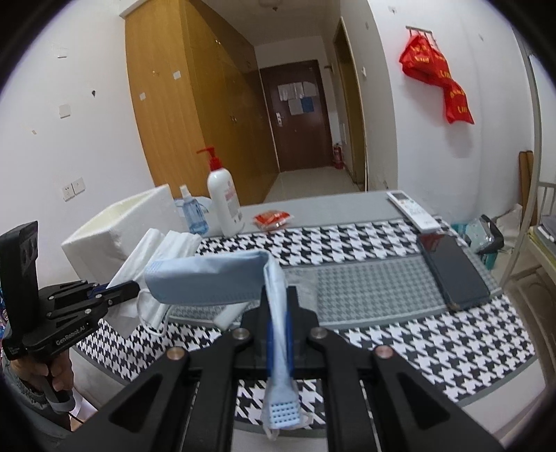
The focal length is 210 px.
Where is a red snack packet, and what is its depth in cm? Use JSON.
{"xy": [269, 220], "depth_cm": 44.6}
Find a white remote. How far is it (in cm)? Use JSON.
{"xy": [419, 217], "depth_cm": 35.1}
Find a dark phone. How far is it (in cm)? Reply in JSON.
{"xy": [450, 269], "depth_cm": 22.9}
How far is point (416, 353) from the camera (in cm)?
16.5
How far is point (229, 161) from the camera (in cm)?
176.0
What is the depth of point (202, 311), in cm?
28.5
